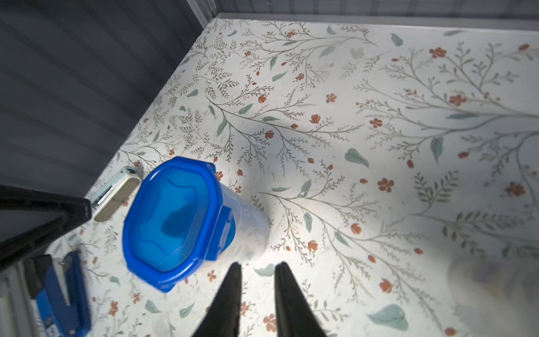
> What is the distance that the fingertips are from the blue lid @ x=178, y=222? [centimetres] No need to be exact. Just the number.
7
